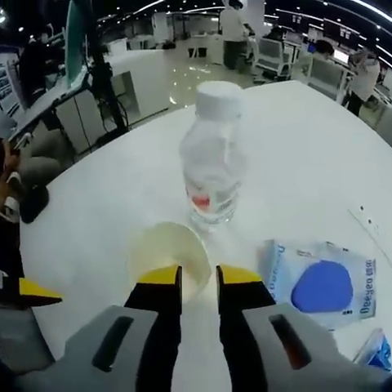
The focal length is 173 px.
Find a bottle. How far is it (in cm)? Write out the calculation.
Pixel: (214, 168)
Edge pixels: (180, 154), (241, 151)
Apparent size = √((241 − 180)² + (154 − 151)²) = 61 px
True size ≈ 4.9 cm
Depth = focal length × true size ÷ apparent size = 173 × 4.9 ÷ 61 = 13.9 cm
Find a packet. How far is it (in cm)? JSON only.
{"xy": [323, 285], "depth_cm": 15.4}
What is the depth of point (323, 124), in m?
0.381
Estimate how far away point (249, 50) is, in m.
2.216
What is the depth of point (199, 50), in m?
3.403
